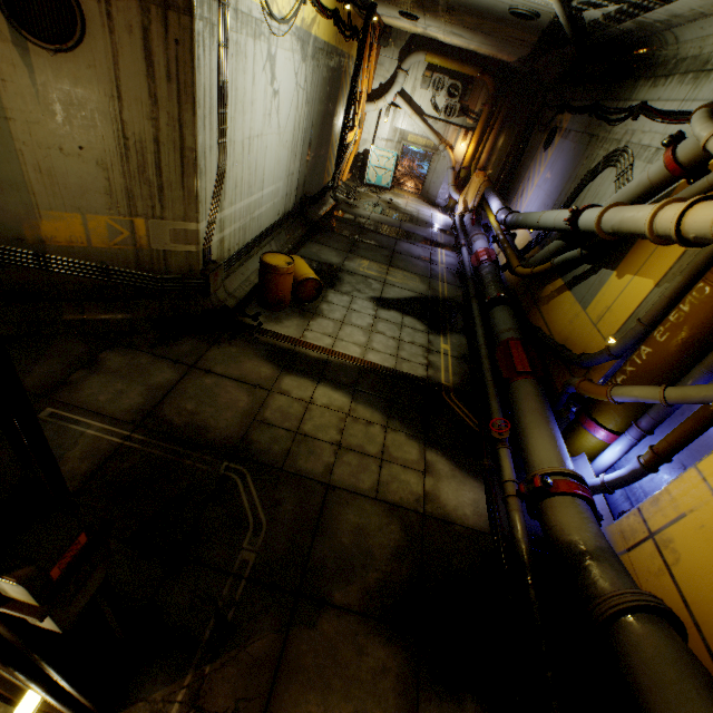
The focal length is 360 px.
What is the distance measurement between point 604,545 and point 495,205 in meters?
12.7

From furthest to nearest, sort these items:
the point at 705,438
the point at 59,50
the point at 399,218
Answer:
1. the point at 399,218
2. the point at 705,438
3. the point at 59,50

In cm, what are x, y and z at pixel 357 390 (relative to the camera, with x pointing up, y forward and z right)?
(-68, 716, 1)

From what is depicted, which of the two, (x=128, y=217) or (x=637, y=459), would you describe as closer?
(x=637, y=459)

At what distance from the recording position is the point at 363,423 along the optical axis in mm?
6512

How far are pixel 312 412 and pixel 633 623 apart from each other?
4.87 meters

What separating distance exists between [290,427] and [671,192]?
26.8 ft

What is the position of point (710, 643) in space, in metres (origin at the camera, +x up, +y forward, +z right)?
(-3.17, 3.94, 3.91)

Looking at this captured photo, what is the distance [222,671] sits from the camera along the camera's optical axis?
353 cm

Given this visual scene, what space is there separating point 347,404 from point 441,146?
18831mm

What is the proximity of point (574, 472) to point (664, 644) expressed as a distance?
241 cm

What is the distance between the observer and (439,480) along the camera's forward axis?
5.94 m

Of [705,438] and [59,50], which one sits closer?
[59,50]

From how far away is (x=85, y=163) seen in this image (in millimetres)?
5375

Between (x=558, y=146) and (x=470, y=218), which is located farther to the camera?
(x=470, y=218)

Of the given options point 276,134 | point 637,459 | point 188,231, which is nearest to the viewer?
point 637,459

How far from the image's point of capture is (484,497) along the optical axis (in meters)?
5.90

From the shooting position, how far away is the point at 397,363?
322 inches

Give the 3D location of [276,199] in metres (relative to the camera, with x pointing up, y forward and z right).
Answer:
(4.47, 10.17, -2.27)

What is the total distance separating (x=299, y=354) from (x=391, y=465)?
3.06 metres

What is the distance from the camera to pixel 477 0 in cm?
958

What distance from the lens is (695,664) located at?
128 inches

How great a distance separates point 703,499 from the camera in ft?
14.6
